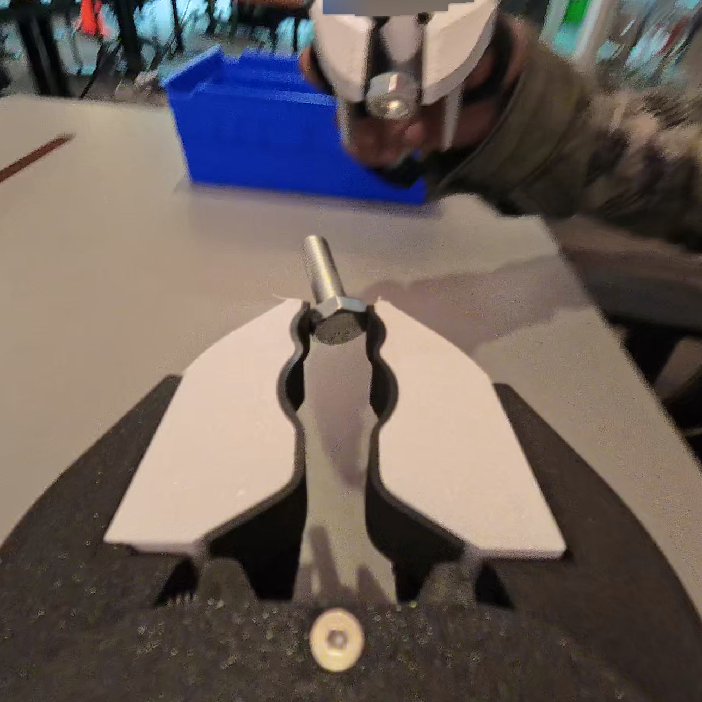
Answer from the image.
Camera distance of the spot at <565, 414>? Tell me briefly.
The spot at <565, 414> is at a depth of 0.282 meters.
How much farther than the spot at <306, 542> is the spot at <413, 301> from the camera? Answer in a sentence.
From the camera, the spot at <413, 301> is more distant than the spot at <306, 542> by 0.149 meters.
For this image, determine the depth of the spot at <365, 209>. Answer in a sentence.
In this image, the depth of the spot at <365, 209> is roughly 0.477 meters.
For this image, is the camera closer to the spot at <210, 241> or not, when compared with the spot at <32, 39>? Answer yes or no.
Yes
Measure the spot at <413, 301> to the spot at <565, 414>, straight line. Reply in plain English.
Straight-line distance, the spot at <413, 301> to the spot at <565, 414>: 0.139 meters.
